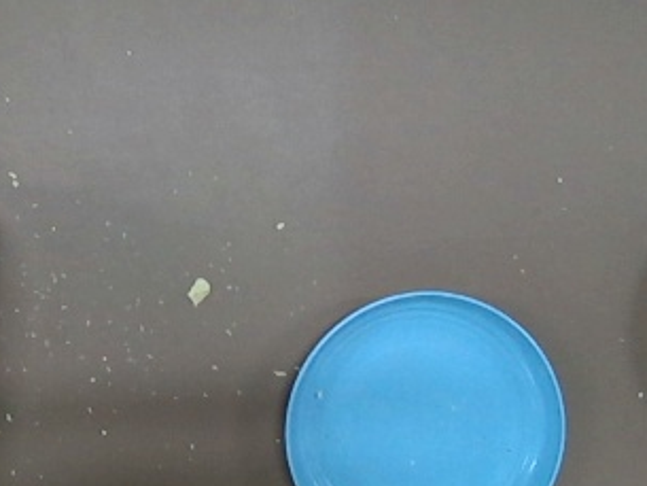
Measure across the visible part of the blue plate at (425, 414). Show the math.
True size ≈ 19.6 cm
Edge pixels: (287, 427), (563, 427)
Size in the image = 563 - 287 = 276 px
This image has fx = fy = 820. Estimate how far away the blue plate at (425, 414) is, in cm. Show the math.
Depth = focal length * true size / size in the image = 820 * 19.6 / 276 = 58.2 cm
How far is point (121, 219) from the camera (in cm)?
59.7
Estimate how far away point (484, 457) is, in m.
0.60
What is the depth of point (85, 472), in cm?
60.3
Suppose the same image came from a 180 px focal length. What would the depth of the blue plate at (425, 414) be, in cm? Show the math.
Depth = focal length * true size / size in the image = 180 * 19.6 / 276 = 12.8 cm
